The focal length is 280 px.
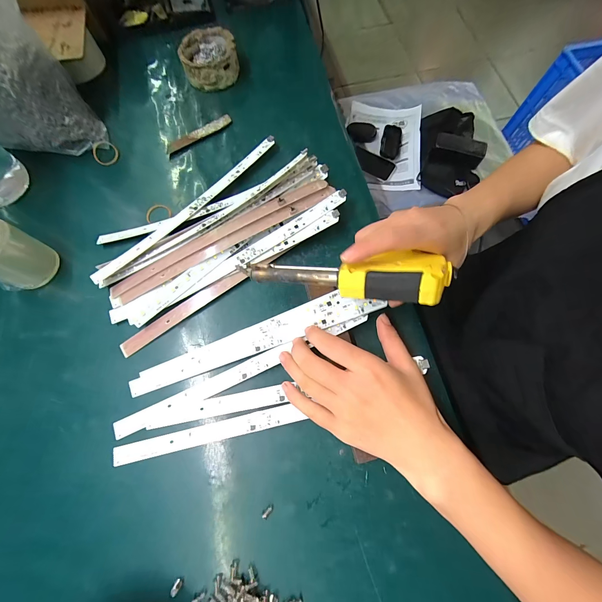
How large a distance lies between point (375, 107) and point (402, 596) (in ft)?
3.671

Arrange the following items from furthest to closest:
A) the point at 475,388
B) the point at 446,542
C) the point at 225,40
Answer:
the point at 225,40 > the point at 475,388 > the point at 446,542

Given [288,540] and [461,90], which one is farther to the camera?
[461,90]

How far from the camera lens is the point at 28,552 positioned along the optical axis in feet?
0.858

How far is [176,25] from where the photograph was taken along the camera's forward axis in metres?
0.498

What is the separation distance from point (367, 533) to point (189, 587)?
0.165 meters

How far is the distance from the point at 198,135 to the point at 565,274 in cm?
45.8

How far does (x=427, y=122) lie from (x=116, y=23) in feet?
2.610

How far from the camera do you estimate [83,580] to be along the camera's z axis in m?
0.254

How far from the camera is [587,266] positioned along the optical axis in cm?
20.7

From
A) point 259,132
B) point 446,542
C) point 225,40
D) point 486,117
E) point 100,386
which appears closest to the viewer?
point 446,542

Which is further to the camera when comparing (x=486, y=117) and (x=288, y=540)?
(x=486, y=117)

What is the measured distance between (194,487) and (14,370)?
24.5cm

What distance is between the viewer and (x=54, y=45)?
40.1cm

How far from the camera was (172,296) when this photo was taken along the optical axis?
0.316m

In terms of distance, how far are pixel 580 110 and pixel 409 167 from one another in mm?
562

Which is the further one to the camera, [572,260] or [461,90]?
[461,90]

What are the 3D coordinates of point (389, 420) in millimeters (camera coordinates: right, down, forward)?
(68, 91, 212)

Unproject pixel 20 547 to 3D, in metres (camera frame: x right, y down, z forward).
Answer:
(-0.265, 0.233, 0.262)

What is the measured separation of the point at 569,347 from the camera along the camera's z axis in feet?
0.712

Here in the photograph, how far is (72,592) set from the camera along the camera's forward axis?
9.90 inches

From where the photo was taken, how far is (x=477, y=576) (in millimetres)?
240

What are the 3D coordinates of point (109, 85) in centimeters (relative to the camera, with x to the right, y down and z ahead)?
(-31.7, -35.6, 45.9)
